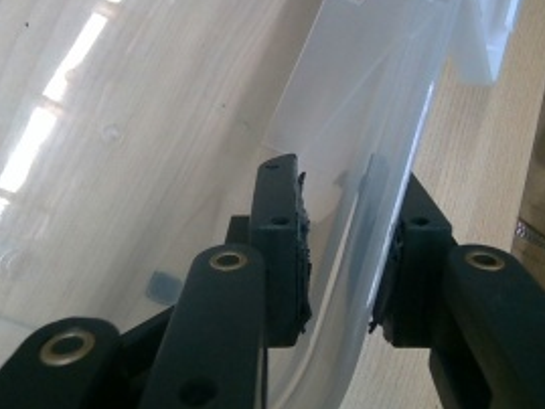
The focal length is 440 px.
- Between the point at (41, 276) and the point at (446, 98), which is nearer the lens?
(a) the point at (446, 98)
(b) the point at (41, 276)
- (b) the point at (41, 276)
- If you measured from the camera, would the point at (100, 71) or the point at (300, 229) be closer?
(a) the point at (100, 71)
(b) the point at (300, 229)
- (b) the point at (300, 229)
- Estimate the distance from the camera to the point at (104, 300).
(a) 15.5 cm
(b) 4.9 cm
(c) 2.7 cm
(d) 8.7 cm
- (a) 15.5 cm
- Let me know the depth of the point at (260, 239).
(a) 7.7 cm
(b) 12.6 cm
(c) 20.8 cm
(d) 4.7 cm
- (a) 7.7 cm
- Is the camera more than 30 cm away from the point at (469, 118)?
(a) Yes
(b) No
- (b) No
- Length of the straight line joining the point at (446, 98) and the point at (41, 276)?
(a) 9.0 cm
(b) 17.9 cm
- (b) 17.9 cm
